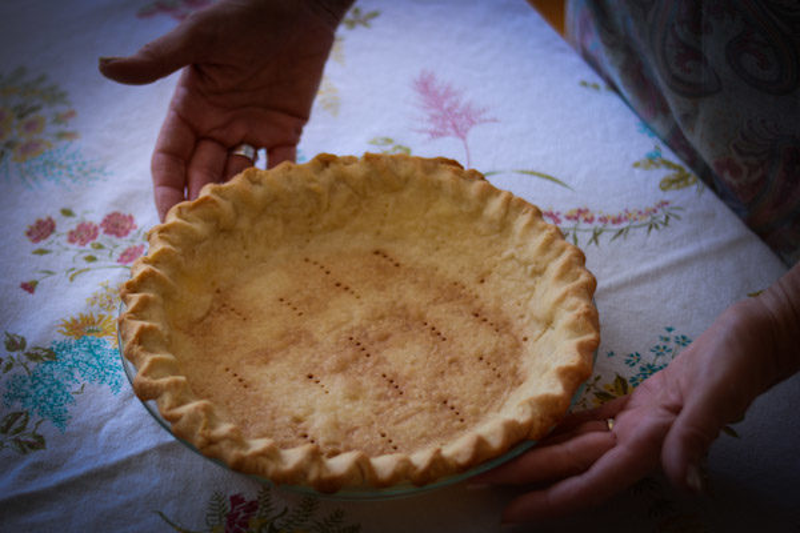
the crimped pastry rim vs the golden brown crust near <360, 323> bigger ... golden brown crust
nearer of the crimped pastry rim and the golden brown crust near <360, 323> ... crimped pastry rim
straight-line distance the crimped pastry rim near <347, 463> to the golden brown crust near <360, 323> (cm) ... 12.0
